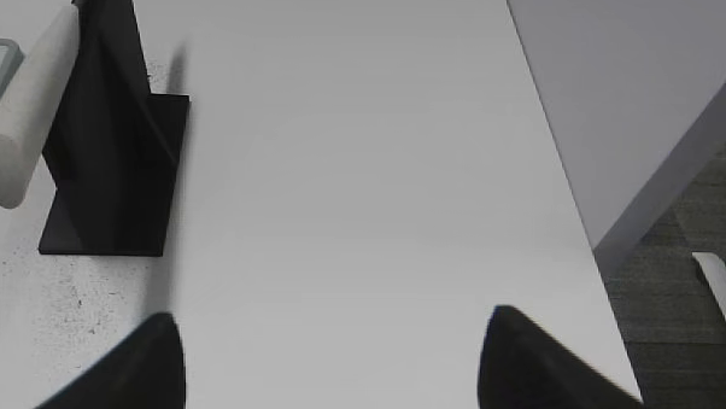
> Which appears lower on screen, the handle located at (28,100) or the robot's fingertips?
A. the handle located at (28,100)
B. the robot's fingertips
B
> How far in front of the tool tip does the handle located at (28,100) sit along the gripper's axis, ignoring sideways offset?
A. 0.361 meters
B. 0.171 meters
B
